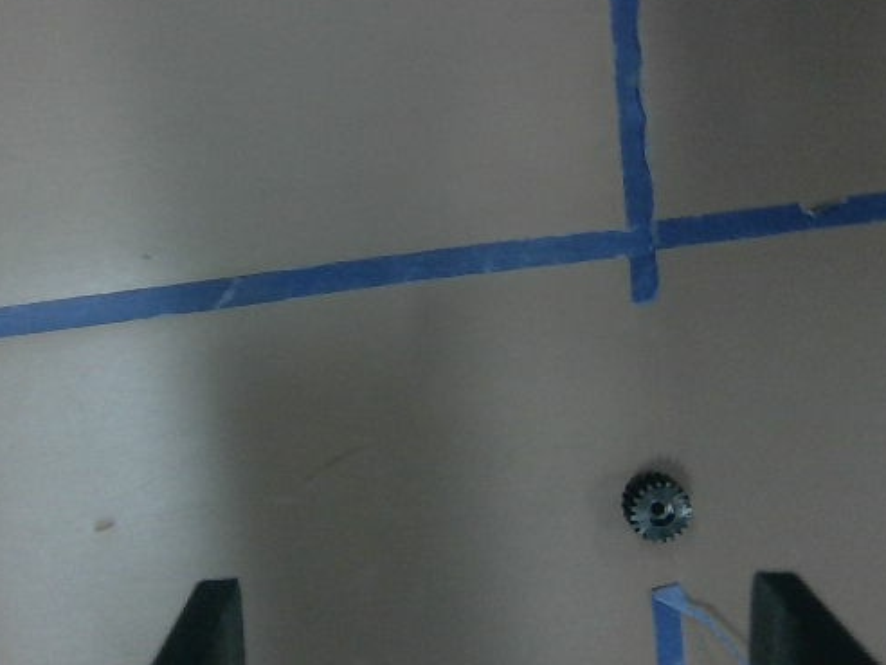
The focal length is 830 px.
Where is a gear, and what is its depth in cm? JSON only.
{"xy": [656, 505], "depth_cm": 28.9}
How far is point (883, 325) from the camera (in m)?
0.289
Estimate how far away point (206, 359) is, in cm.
28.1
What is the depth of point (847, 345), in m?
0.289
